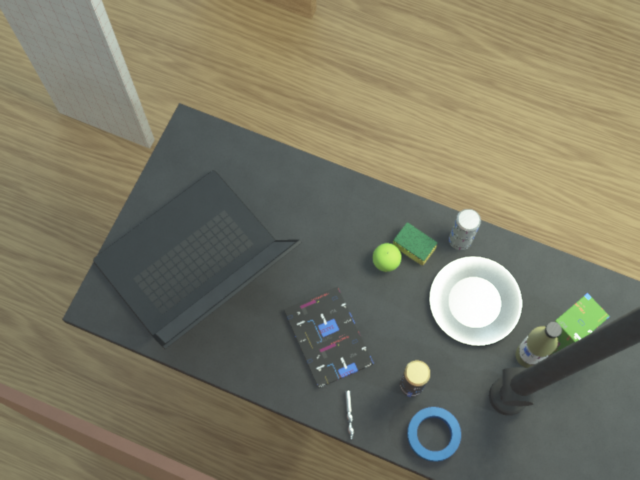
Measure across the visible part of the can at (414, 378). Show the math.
True span ≈ 5.1 cm
Edge pixels: (403, 373), (425, 384)
Span in pixels = √((425 − 403)² + (384 − 373)²) = 25 px
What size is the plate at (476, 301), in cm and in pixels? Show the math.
True span ≈ 20.3 cm
Edge pixels: (430, 301), (520, 301)
Span in pixels = 520 − 430 = 90 px
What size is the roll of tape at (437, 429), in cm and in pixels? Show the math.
True span ≈ 11.4 cm
Edge pixels: (415, 453), (452, 415)
Span in pixels = √((452 − 415)² + (453 − 415)²) = 53 px
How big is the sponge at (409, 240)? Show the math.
True span ≈ 8.5 cm
Edge pixels: (399, 233), (429, 254)
Span in pixels = √((429 − 399)² + (254 − 233)²) = 37 px
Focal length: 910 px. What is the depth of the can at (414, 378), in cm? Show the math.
Distance from the camera = focal length × true span ÷ span in pixels = 910 × 5.1 ÷ 25 = 185.6 cm
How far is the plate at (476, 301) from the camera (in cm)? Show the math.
Distance from the camera = focal length × true span ÷ span in pixels = 910 × 20.3 ÷ 90 = 205.3 cm
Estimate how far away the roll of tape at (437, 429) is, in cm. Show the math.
Distance from the camera = focal length × true span ÷ span in pixels = 910 × 11.4 ÷ 53 = 195.7 cm
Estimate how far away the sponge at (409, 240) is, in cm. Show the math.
Distance from the camera = focal length × true span ÷ span in pixels = 910 × 8.5 ÷ 37 = 209.1 cm
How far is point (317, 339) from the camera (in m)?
2.03
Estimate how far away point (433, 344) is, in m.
2.04
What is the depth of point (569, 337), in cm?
188.0
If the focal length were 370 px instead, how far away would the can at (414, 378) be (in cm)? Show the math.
Distance from the camera = focal length × true span ÷ span in pixels = 370 × 5.1 ÷ 25 = 75.5 cm
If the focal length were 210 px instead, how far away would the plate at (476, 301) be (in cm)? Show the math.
Distance from the camera = focal length × true span ÷ span in pixels = 210 × 20.3 ÷ 90 = 47.4 cm
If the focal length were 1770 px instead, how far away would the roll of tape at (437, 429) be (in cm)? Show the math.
Distance from the camera = focal length × true span ÷ span in pixels = 1770 × 11.4 ÷ 53 = 380.7 cm
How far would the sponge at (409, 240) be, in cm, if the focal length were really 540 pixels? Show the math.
Distance from the camera = focal length × true span ÷ span in pixels = 540 × 8.5 ÷ 37 = 124.1 cm
